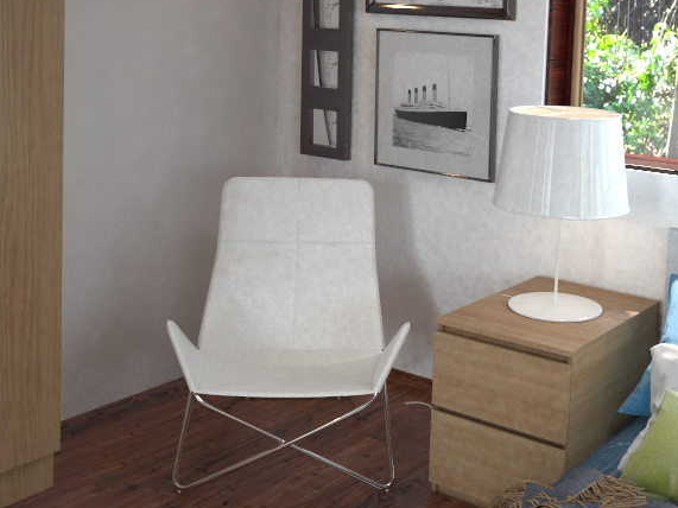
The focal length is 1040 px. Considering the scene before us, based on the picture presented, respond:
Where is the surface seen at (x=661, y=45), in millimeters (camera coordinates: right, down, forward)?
(1032, -657, 3193)

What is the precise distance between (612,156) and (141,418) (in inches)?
70.5

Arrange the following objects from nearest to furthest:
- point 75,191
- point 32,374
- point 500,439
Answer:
point 32,374 < point 500,439 < point 75,191

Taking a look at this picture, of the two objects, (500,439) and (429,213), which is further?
(429,213)

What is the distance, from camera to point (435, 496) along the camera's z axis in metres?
3.10

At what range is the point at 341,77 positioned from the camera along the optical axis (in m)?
3.82

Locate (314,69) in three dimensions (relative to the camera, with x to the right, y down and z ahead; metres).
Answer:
(-0.10, -0.70, 3.91)

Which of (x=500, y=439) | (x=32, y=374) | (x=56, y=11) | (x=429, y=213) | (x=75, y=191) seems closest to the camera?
(x=56, y=11)

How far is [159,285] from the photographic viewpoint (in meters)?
3.81

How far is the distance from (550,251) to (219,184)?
128 cm

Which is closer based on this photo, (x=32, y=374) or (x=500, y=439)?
(x=32, y=374)

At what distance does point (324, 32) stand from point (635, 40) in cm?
118

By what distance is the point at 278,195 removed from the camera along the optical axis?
350 cm

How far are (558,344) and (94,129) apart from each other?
1.66 metres

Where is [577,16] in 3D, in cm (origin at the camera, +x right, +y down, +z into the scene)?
(79, -79, 334)

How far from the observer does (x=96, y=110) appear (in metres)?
3.44

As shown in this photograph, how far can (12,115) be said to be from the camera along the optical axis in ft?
8.28

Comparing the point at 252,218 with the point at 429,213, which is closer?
the point at 252,218

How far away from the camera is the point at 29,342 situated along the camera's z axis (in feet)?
8.86

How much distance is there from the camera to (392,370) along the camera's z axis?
3.96m

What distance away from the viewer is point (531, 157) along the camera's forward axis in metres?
2.86

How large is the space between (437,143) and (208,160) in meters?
0.86

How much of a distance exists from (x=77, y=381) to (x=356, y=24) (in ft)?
5.12
